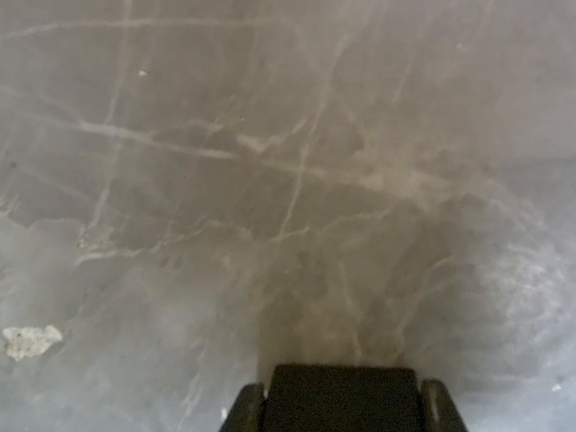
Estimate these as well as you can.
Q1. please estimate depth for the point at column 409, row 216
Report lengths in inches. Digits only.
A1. 3.7

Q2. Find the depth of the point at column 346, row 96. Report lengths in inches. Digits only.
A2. 3.5

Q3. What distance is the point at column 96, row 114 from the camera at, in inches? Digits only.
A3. 4.0

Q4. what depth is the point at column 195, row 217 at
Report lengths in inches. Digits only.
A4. 4.1

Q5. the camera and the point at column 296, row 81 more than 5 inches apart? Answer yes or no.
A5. No

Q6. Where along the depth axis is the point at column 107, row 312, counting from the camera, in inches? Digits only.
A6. 4.6

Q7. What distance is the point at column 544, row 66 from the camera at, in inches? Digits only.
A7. 3.2

